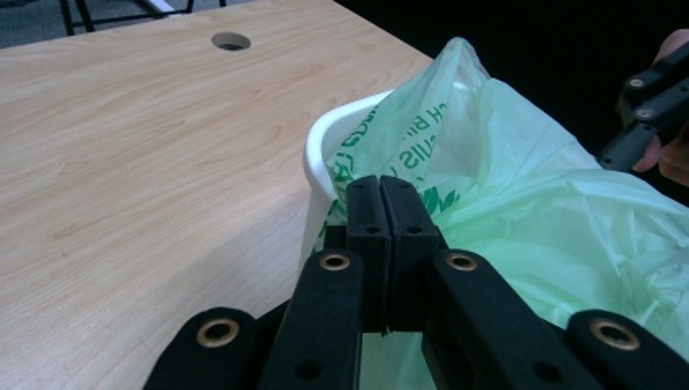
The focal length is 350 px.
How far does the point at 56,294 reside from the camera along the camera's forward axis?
0.22 m

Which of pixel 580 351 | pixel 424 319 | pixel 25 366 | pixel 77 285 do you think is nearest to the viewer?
pixel 580 351

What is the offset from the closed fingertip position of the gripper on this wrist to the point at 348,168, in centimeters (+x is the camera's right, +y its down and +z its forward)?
(-0.8, -1.9, 3.8)

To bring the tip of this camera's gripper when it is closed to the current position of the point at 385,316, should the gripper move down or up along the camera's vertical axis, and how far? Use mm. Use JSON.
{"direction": "down", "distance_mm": 22}

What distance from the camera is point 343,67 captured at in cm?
48.3

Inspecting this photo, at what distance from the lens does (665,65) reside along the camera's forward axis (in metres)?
0.19

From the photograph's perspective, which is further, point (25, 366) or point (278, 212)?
point (278, 212)

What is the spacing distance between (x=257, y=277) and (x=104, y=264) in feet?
0.34

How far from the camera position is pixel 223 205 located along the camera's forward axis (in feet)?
0.97

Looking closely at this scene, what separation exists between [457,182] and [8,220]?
302mm

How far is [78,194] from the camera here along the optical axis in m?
0.27

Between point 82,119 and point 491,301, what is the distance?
38.4cm

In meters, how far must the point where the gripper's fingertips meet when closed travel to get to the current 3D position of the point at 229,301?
0.17

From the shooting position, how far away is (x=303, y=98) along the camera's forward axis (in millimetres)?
417

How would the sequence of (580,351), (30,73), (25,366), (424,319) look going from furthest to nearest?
(30,73) → (25,366) → (424,319) → (580,351)

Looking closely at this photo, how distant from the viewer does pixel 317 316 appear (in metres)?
0.06

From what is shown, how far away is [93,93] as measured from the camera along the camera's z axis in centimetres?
34.7

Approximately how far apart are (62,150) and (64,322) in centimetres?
15.6

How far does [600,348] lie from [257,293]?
0.23 meters

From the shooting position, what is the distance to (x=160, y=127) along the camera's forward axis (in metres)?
0.34

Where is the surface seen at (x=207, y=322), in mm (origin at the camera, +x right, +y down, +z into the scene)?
(-23, 22, 60)

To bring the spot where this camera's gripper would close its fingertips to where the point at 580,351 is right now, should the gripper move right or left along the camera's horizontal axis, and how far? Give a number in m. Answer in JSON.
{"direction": "right", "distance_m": 0.027}

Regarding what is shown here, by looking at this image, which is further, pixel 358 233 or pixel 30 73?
pixel 30 73

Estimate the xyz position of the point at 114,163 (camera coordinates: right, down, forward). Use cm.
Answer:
(-19.6, -2.7, 29.9)

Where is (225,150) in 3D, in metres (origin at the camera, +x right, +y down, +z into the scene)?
(-0.114, -0.043, 0.336)

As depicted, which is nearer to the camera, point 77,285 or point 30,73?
point 77,285

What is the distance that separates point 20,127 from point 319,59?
1.084ft
